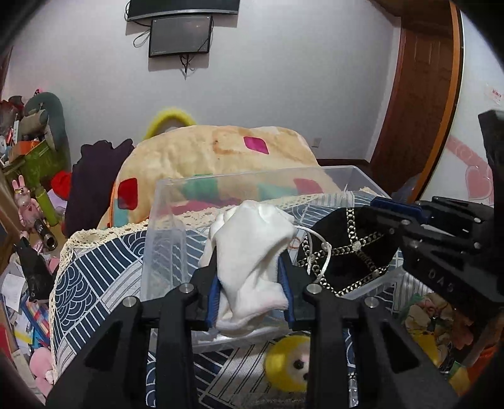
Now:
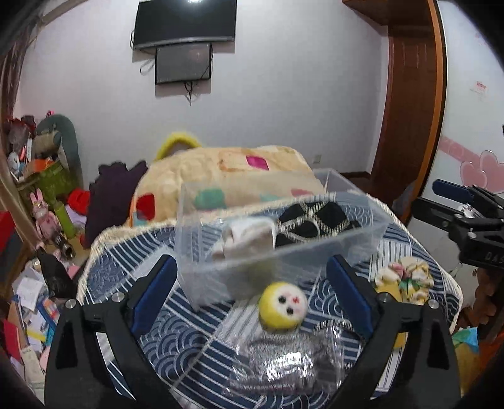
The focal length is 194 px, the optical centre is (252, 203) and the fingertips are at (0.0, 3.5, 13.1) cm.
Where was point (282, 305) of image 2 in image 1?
[298, 371]
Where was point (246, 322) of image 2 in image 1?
[246, 377]
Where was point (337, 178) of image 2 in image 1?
[361, 176]
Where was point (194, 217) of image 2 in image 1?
[176, 219]
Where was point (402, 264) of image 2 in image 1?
[434, 302]
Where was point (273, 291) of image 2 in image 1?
[287, 354]
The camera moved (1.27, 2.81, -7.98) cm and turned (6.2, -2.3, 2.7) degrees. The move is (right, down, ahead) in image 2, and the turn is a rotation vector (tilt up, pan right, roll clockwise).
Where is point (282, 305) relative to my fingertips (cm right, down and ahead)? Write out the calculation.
In image 1: (298, 371)
Lens distortion: too large to triangulate
Depth ≈ 15.6 cm
Right of the camera ≈ 2.7 cm
Down from the camera ≈ 9.2 cm
From the fingertips = (right, down, depth) - fingertips = (2.7, 9.2, 15.6) - (0.0, 3.5, 13.1) = (2.7, 5.7, 2.5) cm
Would the fingertips close on that exact spot? no
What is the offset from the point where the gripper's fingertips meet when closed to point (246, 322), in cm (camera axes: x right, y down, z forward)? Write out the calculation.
In image 1: (246, 377)
Lens distortion: too large to triangulate
Depth ≈ 17.3 cm
Right of the camera ≈ -0.6 cm
Down from the camera ≈ 12.3 cm
From the fingertips = (right, down, depth) - fingertips = (-0.6, 12.3, 17.3) - (0.0, 3.5, 13.1) = (-0.6, 8.8, 4.2) cm
Would the fingertips close on that exact spot? no
